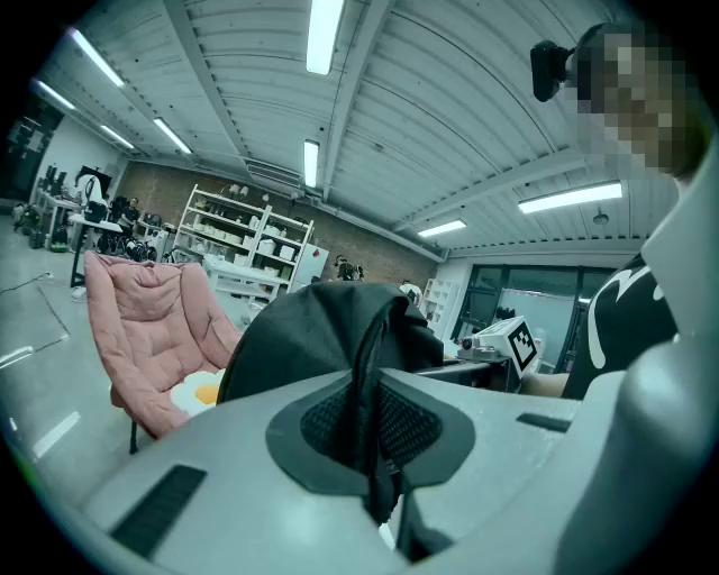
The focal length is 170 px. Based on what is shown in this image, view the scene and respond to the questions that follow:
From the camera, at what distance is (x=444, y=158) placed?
180.3cm

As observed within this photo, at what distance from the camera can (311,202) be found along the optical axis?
386.6 cm

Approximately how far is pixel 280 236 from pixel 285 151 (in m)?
1.753

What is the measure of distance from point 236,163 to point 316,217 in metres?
2.483

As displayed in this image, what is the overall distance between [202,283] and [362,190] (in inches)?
136.96

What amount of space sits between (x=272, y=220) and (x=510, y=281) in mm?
5808

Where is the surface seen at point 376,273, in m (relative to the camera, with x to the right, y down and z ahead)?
(0.427, -0.379, 4.684)

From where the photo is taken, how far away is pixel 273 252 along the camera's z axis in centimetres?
354.0

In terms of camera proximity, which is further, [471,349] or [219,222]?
[219,222]

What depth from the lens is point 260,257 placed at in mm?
3528

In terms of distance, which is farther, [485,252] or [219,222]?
[485,252]

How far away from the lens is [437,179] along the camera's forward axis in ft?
7.361

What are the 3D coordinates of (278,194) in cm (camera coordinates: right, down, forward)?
(-211.6, -234.4, 374.5)

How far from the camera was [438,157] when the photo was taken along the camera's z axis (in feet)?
5.969

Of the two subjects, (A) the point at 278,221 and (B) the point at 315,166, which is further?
(A) the point at 278,221

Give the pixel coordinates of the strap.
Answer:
[367, 393]

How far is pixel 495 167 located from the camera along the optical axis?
152.3 centimetres

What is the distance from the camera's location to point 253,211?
3.327 metres
